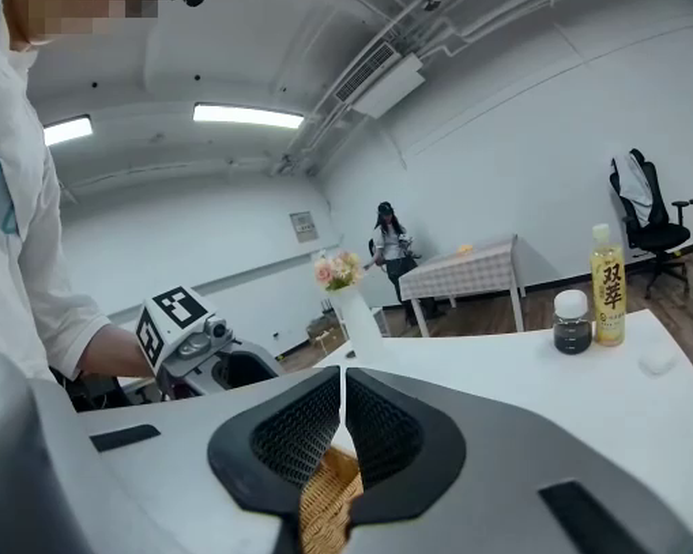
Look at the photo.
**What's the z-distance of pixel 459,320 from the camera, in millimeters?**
approx. 2182 mm

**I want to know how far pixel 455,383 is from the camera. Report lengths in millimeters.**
approx. 354 mm

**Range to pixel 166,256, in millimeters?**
approx. 2070 mm

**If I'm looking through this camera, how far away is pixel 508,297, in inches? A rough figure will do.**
approx. 83 in

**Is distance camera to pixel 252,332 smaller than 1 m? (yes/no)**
no

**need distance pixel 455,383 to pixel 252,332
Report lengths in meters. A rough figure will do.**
approx. 2.86 m

